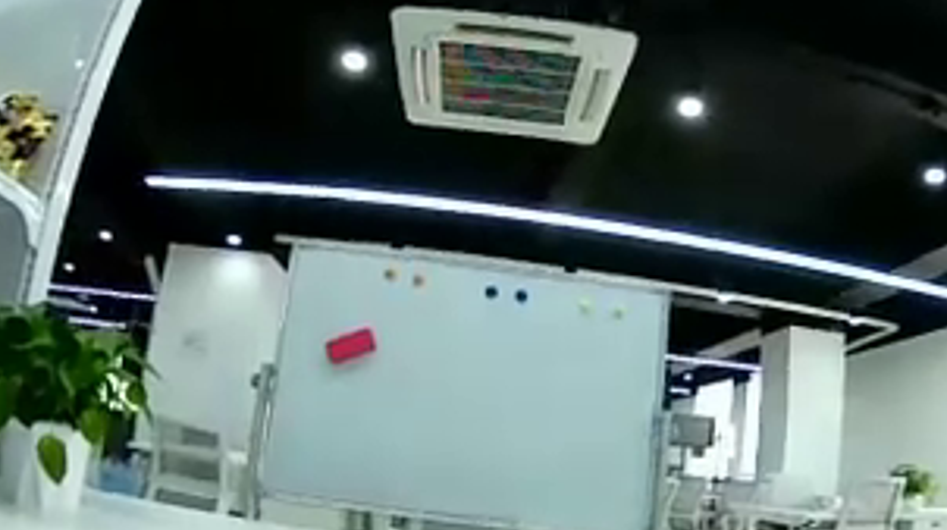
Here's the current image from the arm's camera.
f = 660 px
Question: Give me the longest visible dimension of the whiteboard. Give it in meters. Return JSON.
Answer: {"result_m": 0.86}

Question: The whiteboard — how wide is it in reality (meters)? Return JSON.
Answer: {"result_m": 0.56}

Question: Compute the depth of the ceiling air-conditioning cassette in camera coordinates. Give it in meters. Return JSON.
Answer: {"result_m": 2.58}

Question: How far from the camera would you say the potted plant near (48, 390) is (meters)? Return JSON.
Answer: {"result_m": 0.76}

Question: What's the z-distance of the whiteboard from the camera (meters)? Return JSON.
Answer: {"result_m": 1.45}

